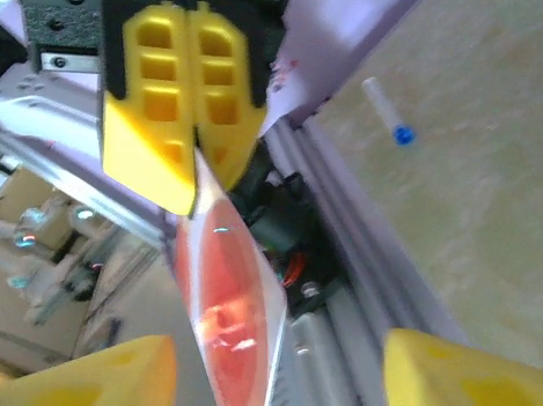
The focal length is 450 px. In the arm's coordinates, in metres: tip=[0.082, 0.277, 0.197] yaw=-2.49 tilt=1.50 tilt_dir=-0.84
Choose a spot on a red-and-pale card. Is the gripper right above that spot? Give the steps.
Red-and-pale card: at (230, 289)
Going straight down, the gripper lands at: (280, 354)
Error right in the picture: about -0.007 m
Error up in the picture: about 0.017 m
Picture right, in the arm's axes = (cos(yaw), sin(yaw)) = (cos(-2.49), sin(-2.49)) = (-0.795, -0.606)
Picture up, in the arm's axes = (-sin(yaw), cos(yaw)) = (0.606, -0.795)
Move = error right * picture right + error up * picture up = -0.007 * (-0.795, -0.606) + 0.017 * (0.606, -0.795) = (0.016, -0.009) m
Goal = tip + move = (0.082, 0.277) + (0.016, -0.009) = (0.098, 0.268) m
Distance to move = sqrt(0.016^2 + (-0.009)^2) = 0.018 m
Lined up (within 0.02 m)? 0.018 < 0.02, so yes
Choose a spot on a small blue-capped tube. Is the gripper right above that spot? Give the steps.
Small blue-capped tube: at (403, 135)
Going straight down, the gripper lands at: (280, 354)
Error right in the picture: about 0.006 m
Error up in the picture: about 0.335 m
Picture right, in the arm's axes = (cos(yaw), sin(yaw)) = (cos(-2.49), sin(-2.49)) = (-0.795, -0.606)
Picture up, in the arm's axes = (-sin(yaw), cos(yaw)) = (0.606, -0.795)
Move = error right * picture right + error up * picture up = 0.006 * (-0.795, -0.606) + 0.335 * (0.606, -0.795) = (0.198, -0.270) m
Goal = tip + move = (0.082, 0.277) + (0.198, -0.270) = (0.280, 0.007) m
Distance to move = sqrt(0.198^2 + (-0.270)^2) = 0.335 m
Lined up (within 0.02 m)? 0.335 >= 0.02, so no
